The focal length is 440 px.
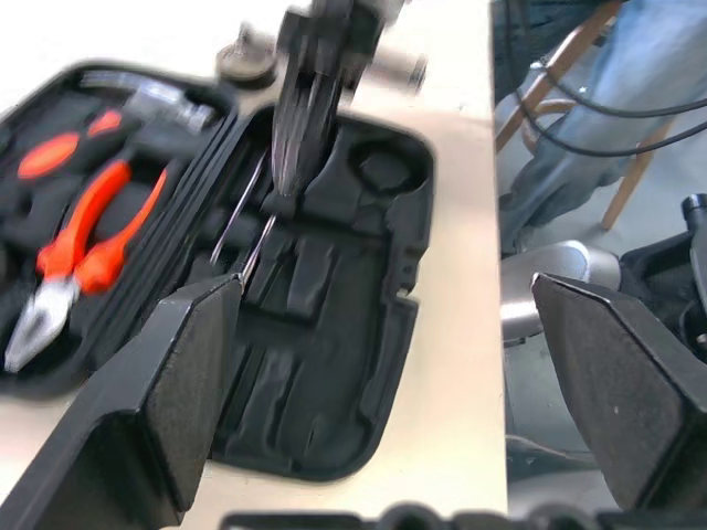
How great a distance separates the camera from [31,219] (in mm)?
237

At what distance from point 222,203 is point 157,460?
0.219 metres

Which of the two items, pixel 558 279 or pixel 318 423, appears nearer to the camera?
pixel 558 279

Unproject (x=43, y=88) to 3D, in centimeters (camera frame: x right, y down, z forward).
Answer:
(-20.7, -11.9, 28.7)

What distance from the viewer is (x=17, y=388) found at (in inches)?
7.58

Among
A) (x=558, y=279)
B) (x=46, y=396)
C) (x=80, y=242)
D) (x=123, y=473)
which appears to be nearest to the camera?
(x=123, y=473)

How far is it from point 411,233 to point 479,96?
0.179 metres

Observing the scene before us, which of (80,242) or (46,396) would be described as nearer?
(46,396)

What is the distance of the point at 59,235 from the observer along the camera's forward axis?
0.236 m

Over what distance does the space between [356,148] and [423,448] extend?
191 millimetres

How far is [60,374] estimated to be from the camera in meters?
0.195

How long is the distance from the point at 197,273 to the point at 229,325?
154 millimetres

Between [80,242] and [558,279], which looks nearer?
[558,279]

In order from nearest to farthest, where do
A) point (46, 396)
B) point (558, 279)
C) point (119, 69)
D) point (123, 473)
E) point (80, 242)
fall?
1. point (123, 473)
2. point (558, 279)
3. point (46, 396)
4. point (80, 242)
5. point (119, 69)

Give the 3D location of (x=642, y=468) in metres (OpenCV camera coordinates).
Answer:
(0.044, 0.031, 0.067)

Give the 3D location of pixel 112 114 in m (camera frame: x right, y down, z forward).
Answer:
(-0.161, -0.102, 0.287)

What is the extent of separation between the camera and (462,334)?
0.250 meters

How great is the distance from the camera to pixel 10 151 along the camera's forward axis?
0.259 metres

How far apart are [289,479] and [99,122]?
9.83 inches

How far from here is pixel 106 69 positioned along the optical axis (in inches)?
12.03

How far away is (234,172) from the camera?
281mm

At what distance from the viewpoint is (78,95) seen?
301mm

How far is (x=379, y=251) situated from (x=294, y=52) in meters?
0.120
